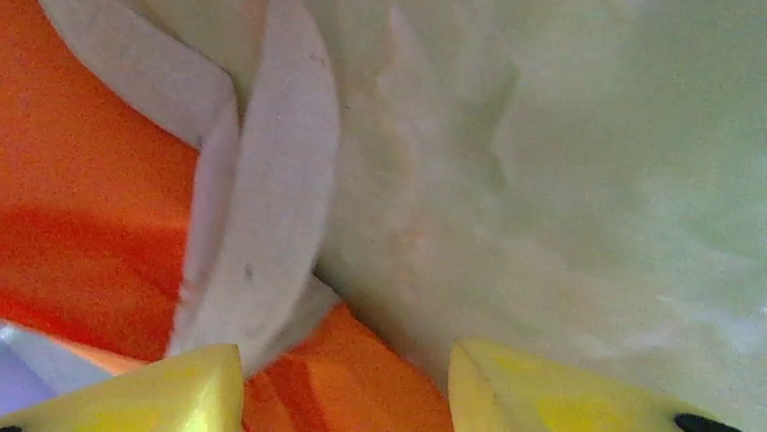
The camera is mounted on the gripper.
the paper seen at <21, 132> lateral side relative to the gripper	left
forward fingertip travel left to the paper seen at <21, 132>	5.5 centimeters
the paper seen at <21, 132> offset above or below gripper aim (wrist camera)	2.3 centimeters up
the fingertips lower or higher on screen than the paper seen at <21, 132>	lower
